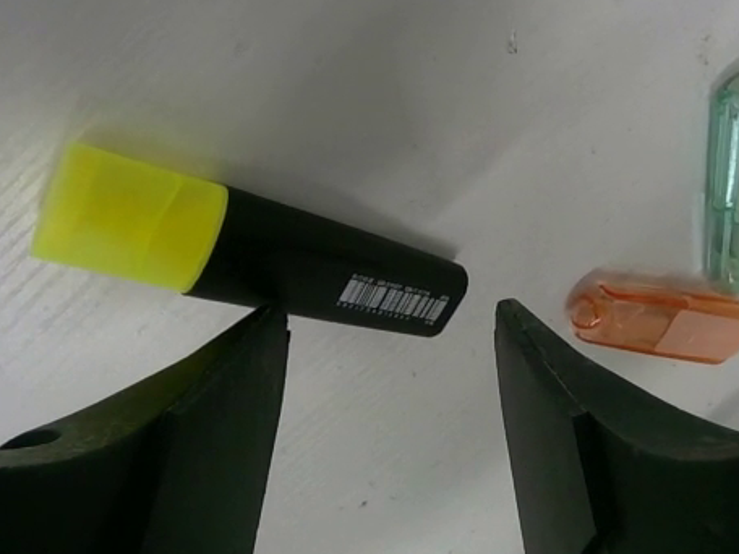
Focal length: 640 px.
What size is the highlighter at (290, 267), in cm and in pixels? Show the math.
Real span ~ 10.6 cm
Edge pixels: (46, 196), (450, 315)
Span in pixels = sqrt((450 - 46)**2 + (315 - 196)**2) = 421 px
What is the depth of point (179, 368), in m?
0.102
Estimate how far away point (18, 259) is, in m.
0.140
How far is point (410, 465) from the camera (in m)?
0.227
